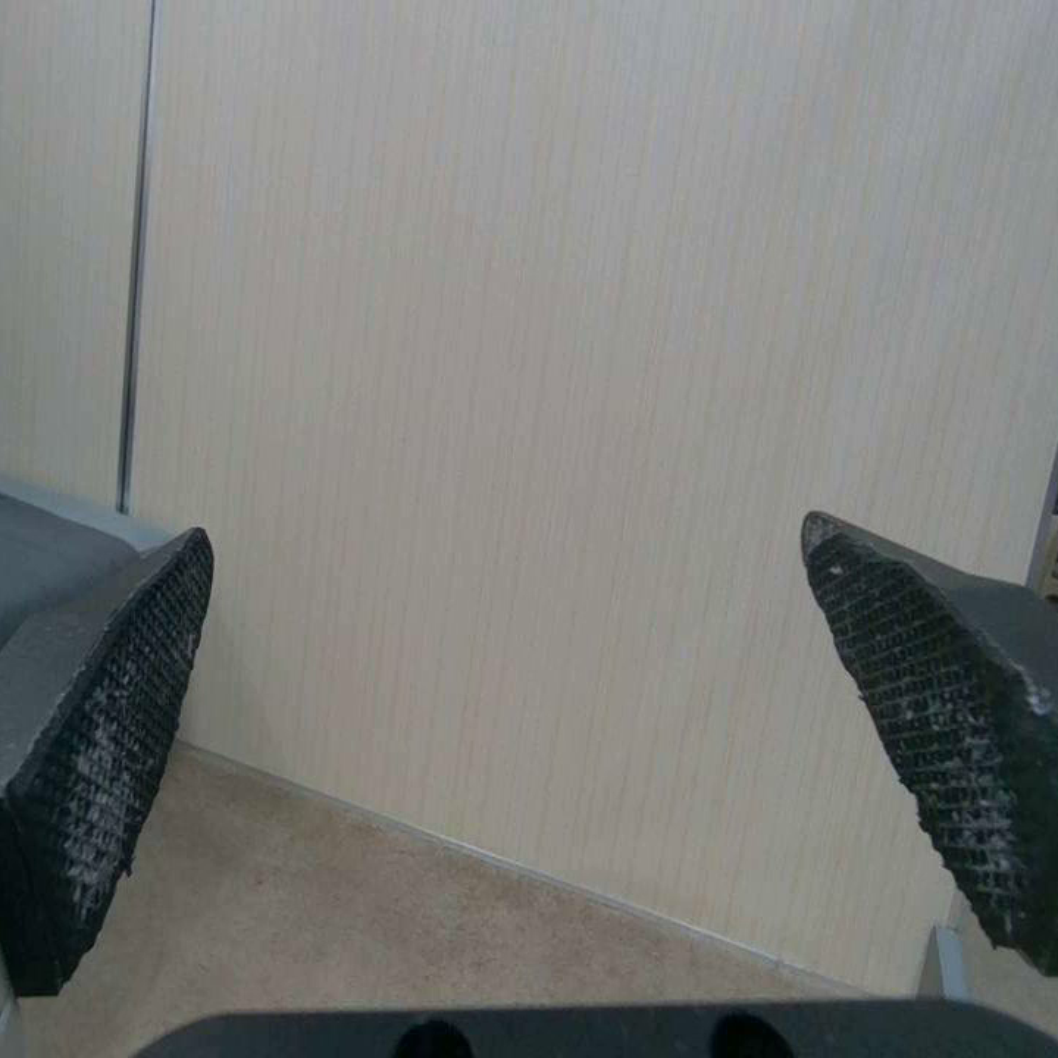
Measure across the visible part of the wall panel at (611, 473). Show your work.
True size ≈ 128.3 cm
Endpoints: (136, 449), (1040, 495)
Apparent size = √((1040 − 136)² + (495 − 449)²) = 905 px
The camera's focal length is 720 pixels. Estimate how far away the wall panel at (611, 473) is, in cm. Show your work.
Distance = focal length × true size / apparent size = 720 × 128.3 / 905 = 102.1 cm
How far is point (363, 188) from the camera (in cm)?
104.0
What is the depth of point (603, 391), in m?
0.994
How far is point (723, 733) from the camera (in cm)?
101.3
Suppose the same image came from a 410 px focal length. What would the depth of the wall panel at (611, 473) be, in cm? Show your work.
Distance = focal length × true size / apparent size = 410 × 128.3 / 905 = 58.1 cm
